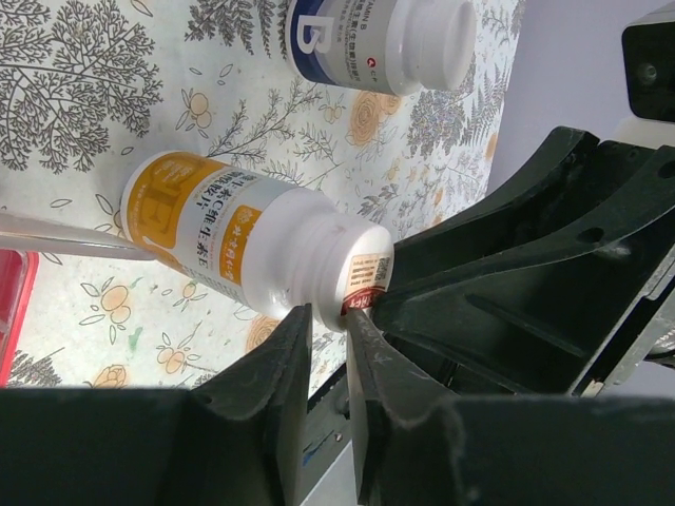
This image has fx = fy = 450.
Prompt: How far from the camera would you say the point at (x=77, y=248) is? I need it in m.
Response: Close to 0.098 m.

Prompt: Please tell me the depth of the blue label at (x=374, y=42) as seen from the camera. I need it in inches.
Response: 8.2 in, roughly.

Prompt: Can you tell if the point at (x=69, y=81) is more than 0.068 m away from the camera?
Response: Yes.

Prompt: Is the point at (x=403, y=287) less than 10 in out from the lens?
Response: Yes.

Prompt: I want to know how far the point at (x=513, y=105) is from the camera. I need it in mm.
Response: Maybe 653 mm.

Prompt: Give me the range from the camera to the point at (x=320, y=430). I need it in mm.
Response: The camera is 439 mm from the point at (x=320, y=430).

